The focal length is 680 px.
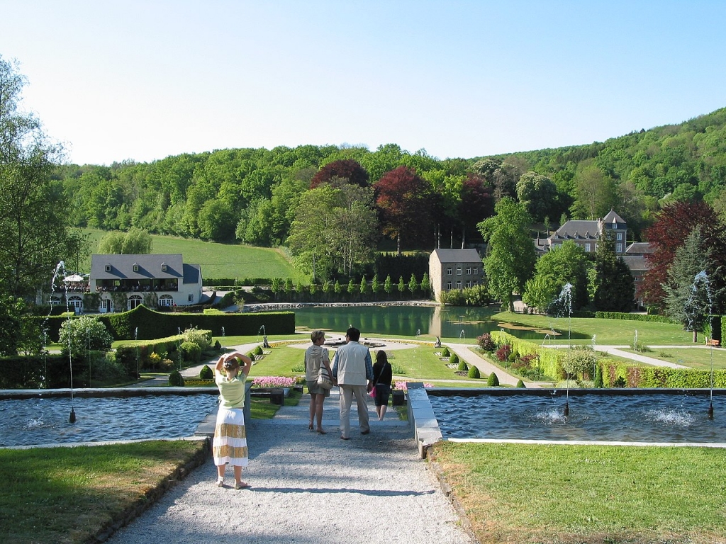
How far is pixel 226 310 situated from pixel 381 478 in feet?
194

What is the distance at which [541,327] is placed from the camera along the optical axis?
181 ft

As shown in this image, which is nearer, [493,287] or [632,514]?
[632,514]

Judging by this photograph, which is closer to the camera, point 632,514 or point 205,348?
point 632,514

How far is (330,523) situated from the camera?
22.7 ft

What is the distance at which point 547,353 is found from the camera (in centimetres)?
2720

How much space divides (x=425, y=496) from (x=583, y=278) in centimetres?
6104

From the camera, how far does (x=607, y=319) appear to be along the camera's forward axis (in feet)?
186

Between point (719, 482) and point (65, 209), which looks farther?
point (65, 209)

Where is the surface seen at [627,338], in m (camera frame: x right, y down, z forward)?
(16.24, 4.12, 41.53)

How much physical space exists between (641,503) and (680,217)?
46.1 m

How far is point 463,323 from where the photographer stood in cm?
5978

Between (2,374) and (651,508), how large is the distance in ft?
61.3

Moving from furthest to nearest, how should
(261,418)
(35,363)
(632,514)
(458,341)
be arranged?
(458,341)
(35,363)
(261,418)
(632,514)

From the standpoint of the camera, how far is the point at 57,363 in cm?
2142

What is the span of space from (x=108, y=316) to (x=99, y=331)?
40.7 feet

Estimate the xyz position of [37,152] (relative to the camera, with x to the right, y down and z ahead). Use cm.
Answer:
(-1401, -514, 2903)

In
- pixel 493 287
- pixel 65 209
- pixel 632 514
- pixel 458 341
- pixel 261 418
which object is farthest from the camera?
pixel 493 287

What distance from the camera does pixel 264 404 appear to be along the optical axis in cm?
1490

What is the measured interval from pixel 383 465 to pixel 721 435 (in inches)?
278

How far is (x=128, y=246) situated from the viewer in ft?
253

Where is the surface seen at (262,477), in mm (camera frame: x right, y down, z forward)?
(-1294, 2657, 8711)

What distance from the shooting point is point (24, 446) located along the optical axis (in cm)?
1008
